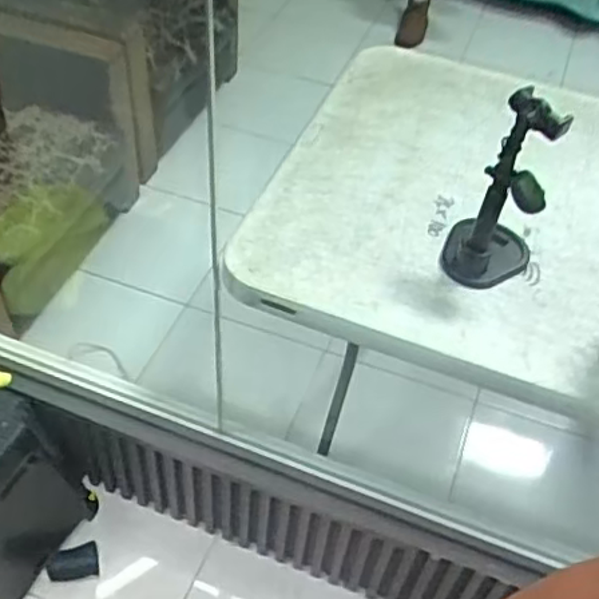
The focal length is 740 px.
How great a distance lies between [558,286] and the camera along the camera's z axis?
107.2 cm

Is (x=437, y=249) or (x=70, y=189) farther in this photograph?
(x=70, y=189)

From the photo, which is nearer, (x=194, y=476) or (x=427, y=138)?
(x=427, y=138)

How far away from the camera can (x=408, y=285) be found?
3.488 ft

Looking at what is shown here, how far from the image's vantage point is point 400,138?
1.260 m

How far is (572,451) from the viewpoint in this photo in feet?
5.539

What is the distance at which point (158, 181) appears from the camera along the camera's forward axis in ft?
6.966

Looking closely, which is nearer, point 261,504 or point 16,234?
point 261,504

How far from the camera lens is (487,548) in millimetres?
1261

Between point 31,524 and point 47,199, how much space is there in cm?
70.7

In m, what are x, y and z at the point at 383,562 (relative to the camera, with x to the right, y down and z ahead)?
(0.149, 0.470, 1.318)

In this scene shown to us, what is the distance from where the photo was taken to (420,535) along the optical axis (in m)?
1.245

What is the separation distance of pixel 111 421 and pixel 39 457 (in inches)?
6.31

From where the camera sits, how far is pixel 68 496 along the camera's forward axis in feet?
4.903

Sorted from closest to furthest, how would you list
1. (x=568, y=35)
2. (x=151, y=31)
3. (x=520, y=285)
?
(x=520, y=285) < (x=151, y=31) < (x=568, y=35)

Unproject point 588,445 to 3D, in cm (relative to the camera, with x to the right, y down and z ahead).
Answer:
(65.1, 32.9, 166.5)

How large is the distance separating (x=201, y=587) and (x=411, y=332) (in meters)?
0.757

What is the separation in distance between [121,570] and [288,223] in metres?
0.811

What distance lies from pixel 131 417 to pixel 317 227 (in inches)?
21.02

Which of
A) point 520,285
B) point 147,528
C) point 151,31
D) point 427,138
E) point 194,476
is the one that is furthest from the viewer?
point 151,31

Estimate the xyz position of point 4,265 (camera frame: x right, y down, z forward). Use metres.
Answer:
(-0.616, -0.071, 1.559)

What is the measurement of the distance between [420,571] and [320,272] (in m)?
0.579

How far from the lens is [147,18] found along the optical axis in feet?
6.627
